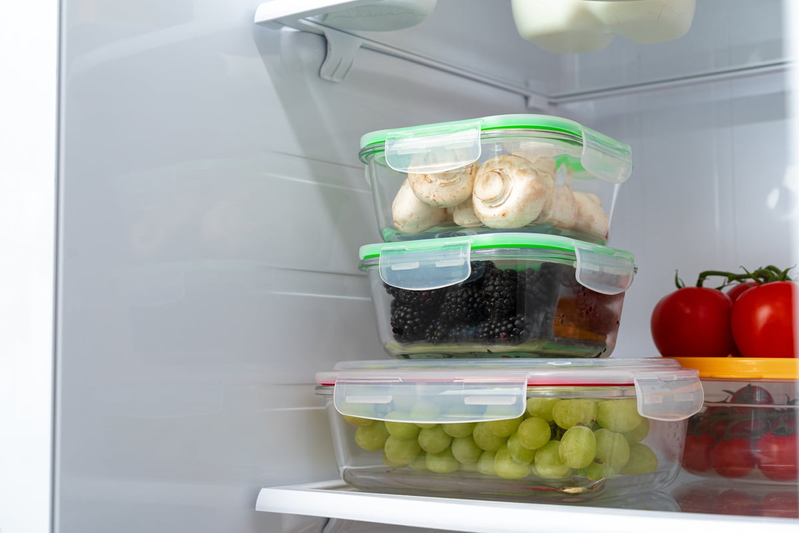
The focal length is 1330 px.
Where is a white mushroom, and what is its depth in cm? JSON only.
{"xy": [512, 190], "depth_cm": 76.3}
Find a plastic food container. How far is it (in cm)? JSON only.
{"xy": [511, 425], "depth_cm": 74.7}
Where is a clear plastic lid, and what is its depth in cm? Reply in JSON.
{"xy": [502, 386], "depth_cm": 74.2}
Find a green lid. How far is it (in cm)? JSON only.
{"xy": [495, 247], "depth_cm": 76.7}
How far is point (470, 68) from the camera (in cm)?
100.3
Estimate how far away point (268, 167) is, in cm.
84.4
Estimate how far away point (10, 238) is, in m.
0.731
